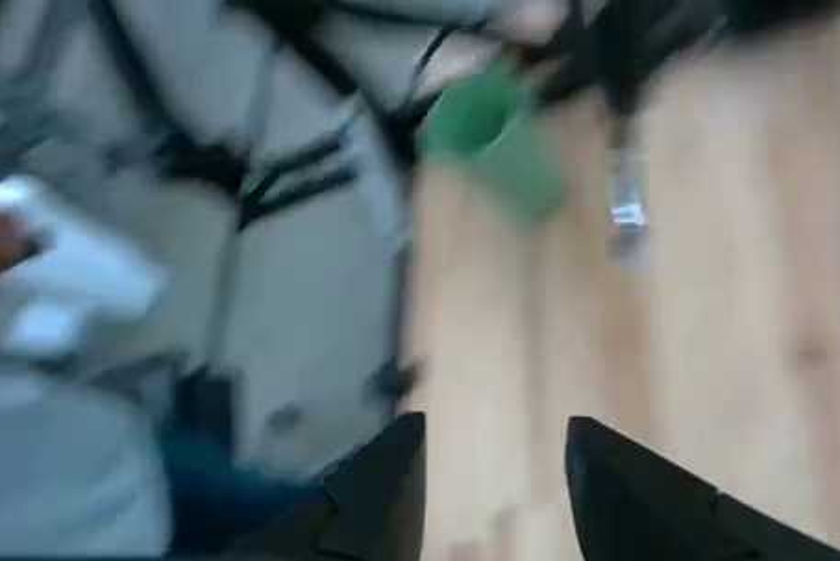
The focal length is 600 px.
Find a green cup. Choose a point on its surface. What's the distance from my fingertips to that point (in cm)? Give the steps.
Where the fingertips would meet: pixel (502, 439), depth ≈ 10.9 cm
Green cup: pixel (518, 150), depth ≈ 46.6 cm
Forward = object depth − fingertip depth = 46.6 − 10.9 = 35.7 cm
Right of the fingertips ≈ 4.8 cm
Down from the fingertips ≈ -16.3 cm
Straight-line distance = √(forward² + right² + down²) = √(35.7² + 4.8² + (-16.3)²) = 39.5 cm
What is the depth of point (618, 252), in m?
0.494
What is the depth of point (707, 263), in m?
0.450
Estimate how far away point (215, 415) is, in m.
1.224
